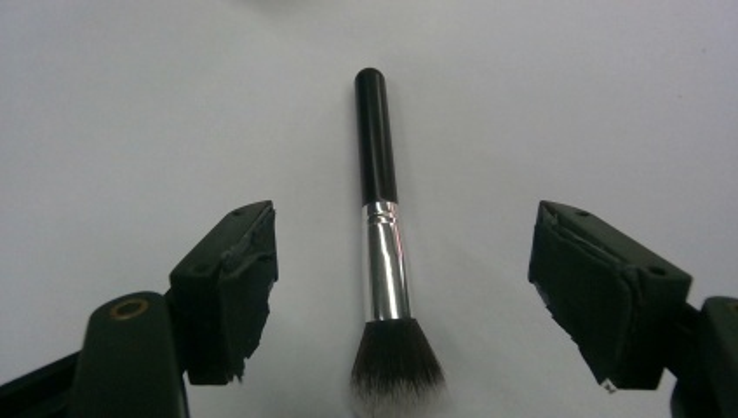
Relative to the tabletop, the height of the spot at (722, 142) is 0cm.
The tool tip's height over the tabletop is 7cm.
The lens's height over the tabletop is 17cm.
